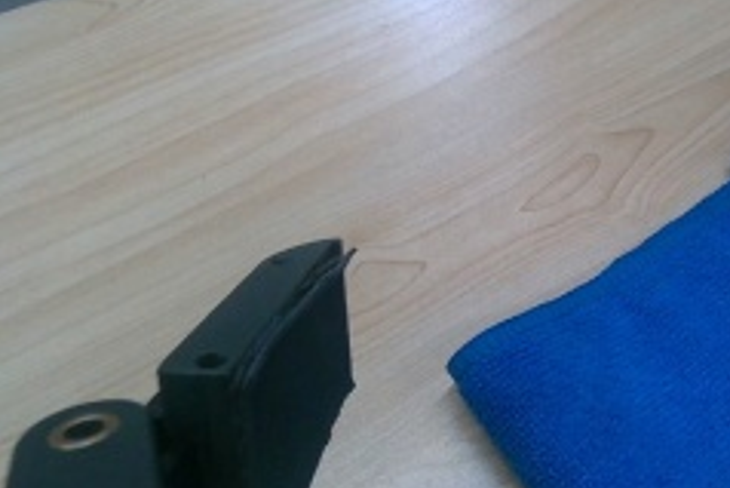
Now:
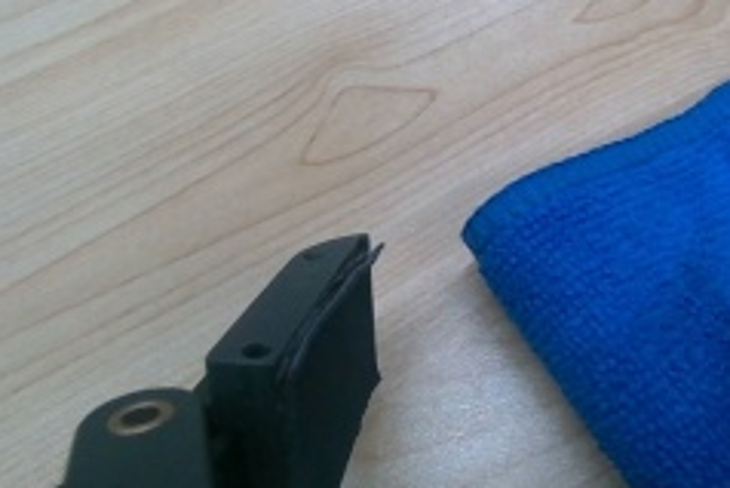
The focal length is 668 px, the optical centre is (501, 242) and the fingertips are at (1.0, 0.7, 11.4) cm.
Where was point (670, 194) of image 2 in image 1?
[583, 336]
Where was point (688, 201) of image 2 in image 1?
[596, 340]
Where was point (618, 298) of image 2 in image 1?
[547, 407]
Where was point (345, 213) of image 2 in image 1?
[364, 352]
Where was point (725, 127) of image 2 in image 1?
[622, 287]
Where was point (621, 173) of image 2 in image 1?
[550, 323]
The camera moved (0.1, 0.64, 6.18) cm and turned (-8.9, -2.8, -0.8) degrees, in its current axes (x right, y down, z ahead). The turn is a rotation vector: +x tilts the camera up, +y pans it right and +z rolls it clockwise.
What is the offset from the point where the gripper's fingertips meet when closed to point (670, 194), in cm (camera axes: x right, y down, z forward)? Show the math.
Same point in image 1: (583, 336)
Lens distortion: small
With the camera's turn undone = (583, 336) rotated by (8.9, 2.8, 0.8) degrees = (615, 233)
Disparity in x = 615 - 670 = -55 px
Pixels from centre = 615 - 501 = 114 px
Depth = (focal length * move right - pixels from centre * move ahead) / disparity = (668 * 0.1 - 114 * 6.18) / (-55) = (66.8 - 704.52) / (-55) = -637.72 / (-55) = 11.6 cm
Right of the camera = (x - centre x) * depth / focal length = (670 - 501) * 11.6 / 668 = 2.9 cm
Down from the camera = (y - centre y) * depth / focal length = (194 - 242) * 11.6 / 668 = -0.8 cm
Offset = (right, down, depth) - fingertips = (2.9, -0.8, 11.6) - (1.0, 0.7, 11.4) = (1.9, -1.5, 0.2) cm
Is that point where the fingertips would close? maybe
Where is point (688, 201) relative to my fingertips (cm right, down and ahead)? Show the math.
Same point in image 1: (596, 340)
Lens distortion: small
With the camera's turn undone = (596, 340) rotated by (8.9, 2.8, 0.8) degrees = (628, 237)
Disparity in x = 628 - 688 = -60 px
Pixels from centre = 628 - 501 = 127 px
Depth = (focal length * move right - pixels from centre * move ahead) / disparity = (668 * 0.1 - 127 * 6.18) / (-60) = (66.8 - 784.86) / (-60) = -718.06 / (-60) = 12.0 cm
Right of the camera = (x - centre x) * depth / focal length = (688 - 501) * 12.0 / 668 = 3.4 cm
Down from the camera = (y - centre y) * depth / focal length = (201 - 242) * 12.0 / 668 = -0.7 cm
Offset = (right, down, depth) - fingertips = (3.4, -0.7, 12.0) - (1.0, 0.7, 11.4) = (2.4, -1.4, 0.6) cm
Is that point where the fingertips would close? maybe
